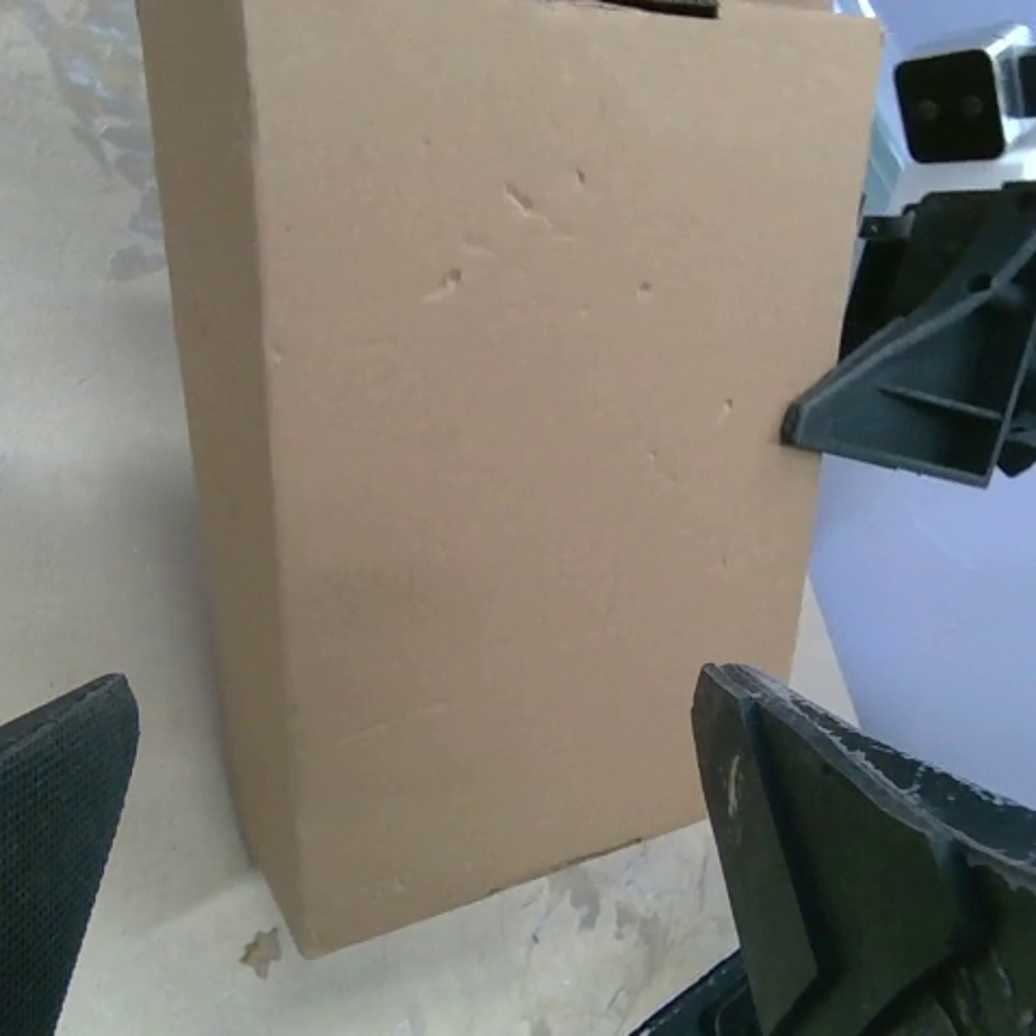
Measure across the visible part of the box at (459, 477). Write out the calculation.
Actual span ≈ 18.8 cm
Opposite edges: (198, 477), (816, 477)
Span in pixels = 816 − 198 = 618 px
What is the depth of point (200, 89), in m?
0.20
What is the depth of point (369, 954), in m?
0.35
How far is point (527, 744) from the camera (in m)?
0.28
